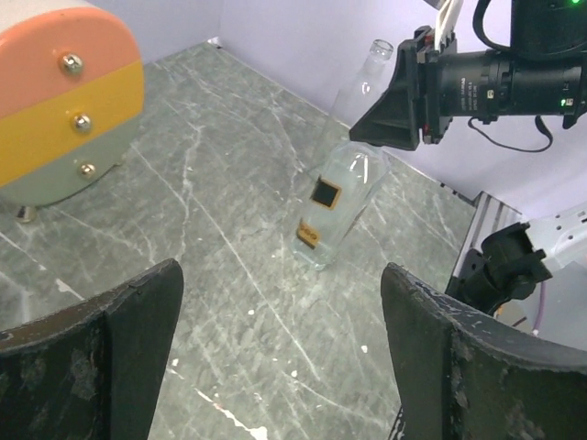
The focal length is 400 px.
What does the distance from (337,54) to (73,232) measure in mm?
608

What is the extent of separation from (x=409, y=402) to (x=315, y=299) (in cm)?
45.0

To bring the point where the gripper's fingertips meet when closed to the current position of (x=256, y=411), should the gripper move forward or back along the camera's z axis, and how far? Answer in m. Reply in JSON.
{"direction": "forward", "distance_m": 0.294}

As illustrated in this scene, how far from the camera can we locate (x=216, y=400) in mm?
439

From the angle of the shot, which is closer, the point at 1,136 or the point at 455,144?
the point at 1,136

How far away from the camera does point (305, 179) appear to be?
709mm

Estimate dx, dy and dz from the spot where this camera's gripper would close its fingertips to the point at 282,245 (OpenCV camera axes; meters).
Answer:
(-0.013, 0.020, 0.453)

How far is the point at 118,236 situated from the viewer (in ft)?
1.747

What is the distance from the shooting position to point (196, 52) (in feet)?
2.857

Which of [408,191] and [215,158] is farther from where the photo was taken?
[408,191]

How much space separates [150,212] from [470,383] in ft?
1.819

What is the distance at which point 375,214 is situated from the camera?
2.300 ft

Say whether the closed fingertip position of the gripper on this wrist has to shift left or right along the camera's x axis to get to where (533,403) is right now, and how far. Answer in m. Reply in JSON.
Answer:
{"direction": "right", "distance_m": 0.039}

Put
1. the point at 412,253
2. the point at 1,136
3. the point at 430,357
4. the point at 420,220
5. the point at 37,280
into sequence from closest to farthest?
the point at 430,357 < the point at 1,136 < the point at 37,280 < the point at 412,253 < the point at 420,220

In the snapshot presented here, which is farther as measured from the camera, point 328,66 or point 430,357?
point 328,66

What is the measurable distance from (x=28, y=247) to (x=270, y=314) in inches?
12.28

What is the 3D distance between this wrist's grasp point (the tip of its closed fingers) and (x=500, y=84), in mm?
287

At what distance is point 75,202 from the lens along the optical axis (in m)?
0.548

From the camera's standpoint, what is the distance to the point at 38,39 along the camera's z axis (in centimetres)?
37.2

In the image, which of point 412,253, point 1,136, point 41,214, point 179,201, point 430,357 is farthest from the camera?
point 412,253

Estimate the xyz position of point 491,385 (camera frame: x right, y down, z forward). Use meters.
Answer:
(0.034, 0.028, 0.067)

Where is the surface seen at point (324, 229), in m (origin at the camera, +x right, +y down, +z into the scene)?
(0.042, 0.013, 0.537)

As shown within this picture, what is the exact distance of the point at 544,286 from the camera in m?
0.702

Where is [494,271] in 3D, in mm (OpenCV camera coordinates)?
(281, 72, 547)

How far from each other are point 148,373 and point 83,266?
440mm

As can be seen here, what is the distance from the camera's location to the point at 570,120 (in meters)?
0.341

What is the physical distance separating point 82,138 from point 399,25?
1.901 ft
